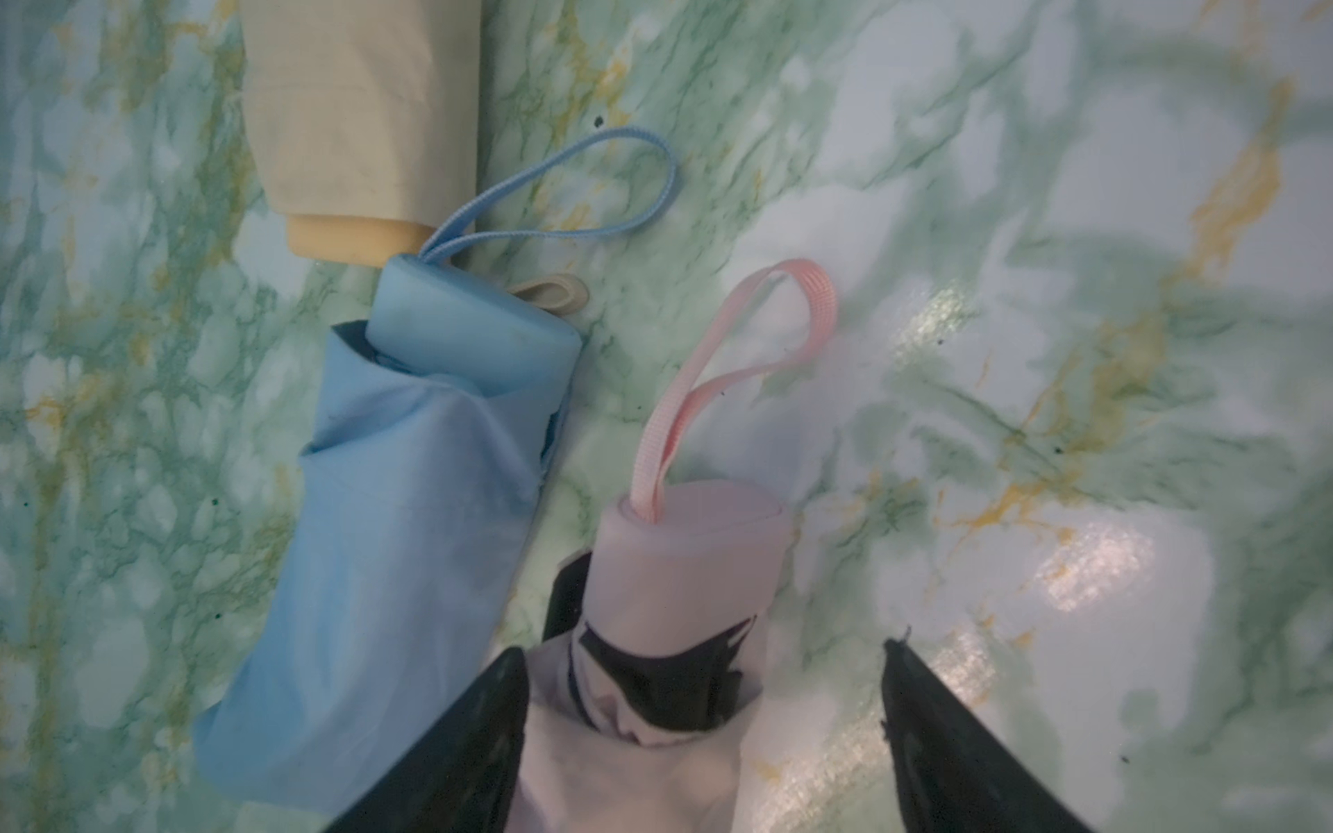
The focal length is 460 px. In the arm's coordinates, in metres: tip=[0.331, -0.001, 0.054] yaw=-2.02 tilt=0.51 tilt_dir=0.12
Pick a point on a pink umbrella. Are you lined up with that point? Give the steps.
Pink umbrella: pixel (689, 569)
Going straight down, the gripper lands at: (695, 673)
Offset right in the image ≈ 0.001 m
Offset up in the image ≈ 0.021 m
Image right, in the arm's axes = (cos(yaw), sin(yaw)) = (cos(-2.02), sin(-2.02)) = (-0.434, -0.901)
Image up, in the arm's axes = (-sin(yaw), cos(yaw)) = (0.901, -0.434)
Move = offset right × image right + offset up × image up = 0.001 × (-0.434, -0.901) + 0.021 × (0.901, -0.434) = (0.018, -0.010) m
New position = tip + move = (0.331, -0.001) + (0.018, -0.010) = (0.349, -0.011) m
Distance to move = √(0.018² + (-0.010)²) = 0.021 m
Lined up (within 0.02 m)? 0.021 ≥ 0.02, so no
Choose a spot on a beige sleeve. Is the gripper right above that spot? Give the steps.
Beige sleeve: pixel (360, 107)
Going straight down, the gripper lands at: (695, 673)
Offset right in the image ≈ -0.093 m
Offset up in the image ≈ 0.123 m
Image right, in the arm's axes = (cos(yaw), sin(yaw)) = (cos(-2.02), sin(-2.02)) = (-0.434, -0.901)
Image up, in the arm's axes = (-sin(yaw), cos(yaw)) = (0.901, -0.434)
Move = offset right × image right + offset up × image up = -0.093 × (-0.434, -0.901) + 0.123 × (0.901, -0.434) = (0.151, 0.030) m
New position = tip + move = (0.331, -0.001) + (0.151, 0.030) = (0.482, 0.029) m
Distance to move = √(0.151² + 0.030²) = 0.154 m
Lined up (within 0.02 m)? 0.154 ≥ 0.02, so no
